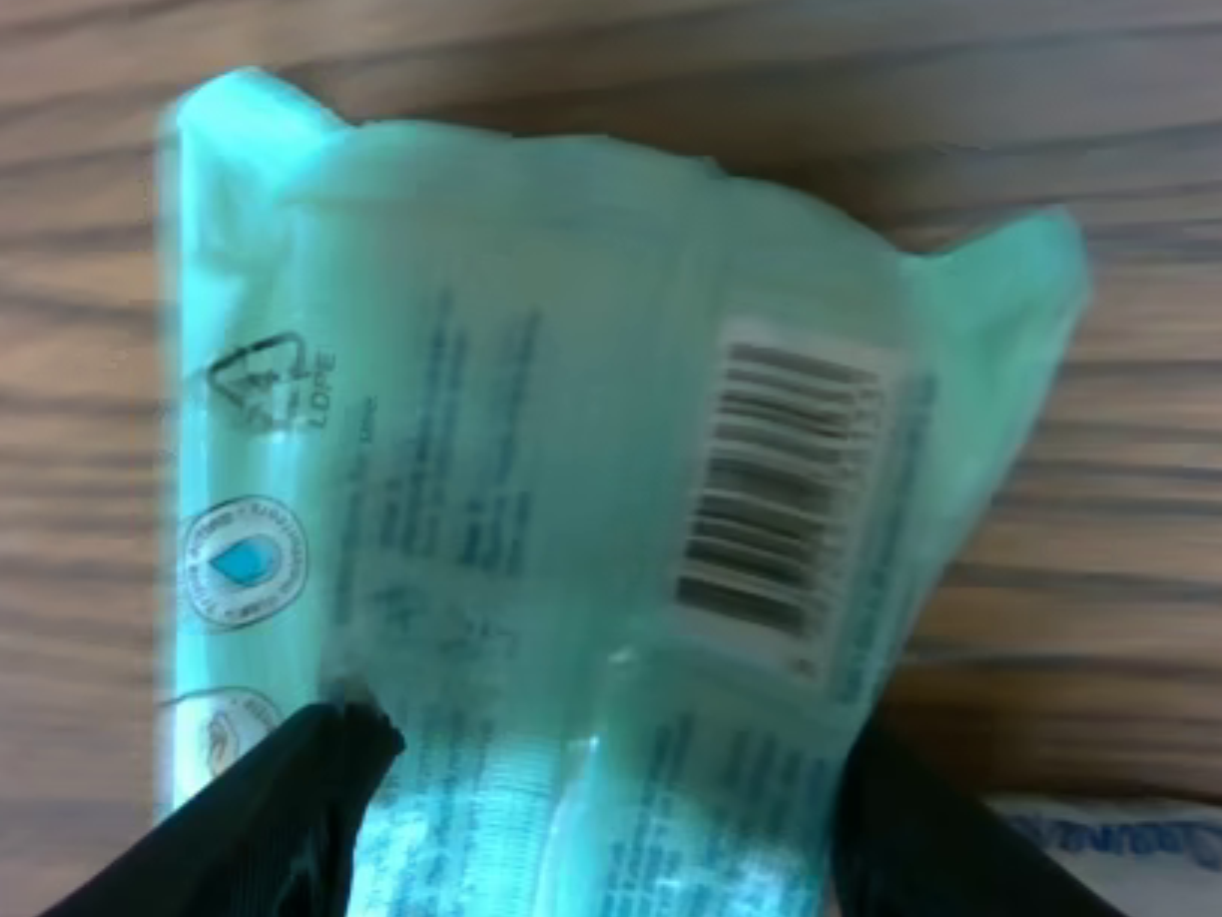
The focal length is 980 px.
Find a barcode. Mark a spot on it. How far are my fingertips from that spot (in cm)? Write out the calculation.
Where the fingertips would meet: at (597, 760), depth ≈ 9.5 cm
Barcode: at (798, 412), depth ≈ 8.1 cm
Ahead = object depth - fingertip depth = 8.1 - 9.5 = -1.4 cm
Right of the fingertips ≈ 1.7 cm
Down from the fingertips ≈ -3.4 cm
Distance = √(ahead² + right² + down²) = √((-1.4)² + 1.7² + (-3.4)²) = 4.1 cm
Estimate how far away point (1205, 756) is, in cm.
10.5
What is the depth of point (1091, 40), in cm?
8.8
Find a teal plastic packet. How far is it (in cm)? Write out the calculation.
Pixel: (597, 427)
Edge pixels: (174, 484), (915, 614)
Span in pixels = √((915 - 174)² + (614 - 484)²) = 752 px
True span ≈ 7.1 cm
Distance from the camera = focal length × true span / span in pixels = 980 × 7.1 / 752 = 9.3 cm
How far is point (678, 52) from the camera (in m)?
0.09
